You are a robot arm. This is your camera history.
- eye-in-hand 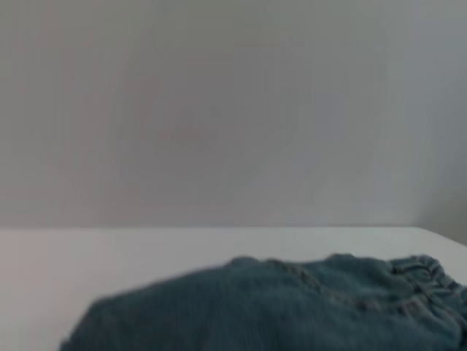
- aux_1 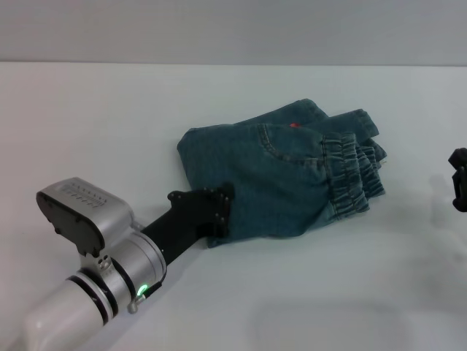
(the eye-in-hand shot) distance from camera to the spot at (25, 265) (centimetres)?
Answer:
33.6 centimetres
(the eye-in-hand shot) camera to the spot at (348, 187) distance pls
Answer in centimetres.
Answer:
61.4 centimetres
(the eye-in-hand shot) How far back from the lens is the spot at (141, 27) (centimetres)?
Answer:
38.8 centimetres
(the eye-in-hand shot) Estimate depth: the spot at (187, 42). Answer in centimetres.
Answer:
41.5 centimetres
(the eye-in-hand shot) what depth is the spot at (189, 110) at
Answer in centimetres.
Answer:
44.1 centimetres
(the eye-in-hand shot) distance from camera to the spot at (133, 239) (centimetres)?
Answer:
42.9 centimetres
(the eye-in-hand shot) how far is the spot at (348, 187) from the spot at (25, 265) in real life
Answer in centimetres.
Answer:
42.5 centimetres
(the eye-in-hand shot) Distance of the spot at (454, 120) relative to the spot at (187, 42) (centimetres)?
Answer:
47.2 centimetres
